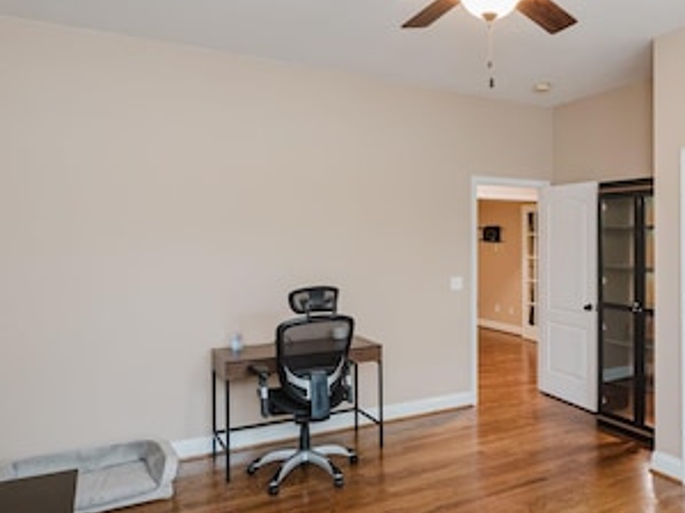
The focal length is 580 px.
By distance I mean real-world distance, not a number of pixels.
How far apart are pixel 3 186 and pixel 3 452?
164 centimetres

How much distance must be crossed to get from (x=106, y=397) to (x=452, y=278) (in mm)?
2769

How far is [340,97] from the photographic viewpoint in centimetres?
493

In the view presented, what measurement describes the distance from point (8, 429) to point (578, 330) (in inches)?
166

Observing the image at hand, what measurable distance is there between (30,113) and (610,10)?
3.64m

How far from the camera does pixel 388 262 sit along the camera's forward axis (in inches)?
201

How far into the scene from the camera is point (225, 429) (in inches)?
176

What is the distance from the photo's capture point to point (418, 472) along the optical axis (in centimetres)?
390

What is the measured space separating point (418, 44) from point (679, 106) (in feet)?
5.93

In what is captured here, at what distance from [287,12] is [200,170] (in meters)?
1.41

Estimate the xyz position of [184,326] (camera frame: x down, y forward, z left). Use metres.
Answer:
(0.51, 4.60, 1.04)

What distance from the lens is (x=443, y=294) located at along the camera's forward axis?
17.2ft

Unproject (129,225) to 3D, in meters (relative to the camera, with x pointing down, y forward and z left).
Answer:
(-0.20, 4.49, 1.35)

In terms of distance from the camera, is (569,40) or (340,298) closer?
(569,40)

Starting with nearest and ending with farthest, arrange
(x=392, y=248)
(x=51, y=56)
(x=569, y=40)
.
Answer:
(x=569, y=40)
(x=51, y=56)
(x=392, y=248)

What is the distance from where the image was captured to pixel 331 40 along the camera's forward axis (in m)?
4.13

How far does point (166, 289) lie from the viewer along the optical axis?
457 cm

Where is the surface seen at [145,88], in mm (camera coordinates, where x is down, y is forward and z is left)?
(-1148, 4500, 1250)

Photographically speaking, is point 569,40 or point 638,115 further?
point 638,115

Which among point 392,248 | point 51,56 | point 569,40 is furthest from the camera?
point 392,248

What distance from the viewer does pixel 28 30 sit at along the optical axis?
4.29 meters

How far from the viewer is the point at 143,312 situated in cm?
452

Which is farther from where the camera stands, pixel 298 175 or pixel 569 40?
pixel 298 175
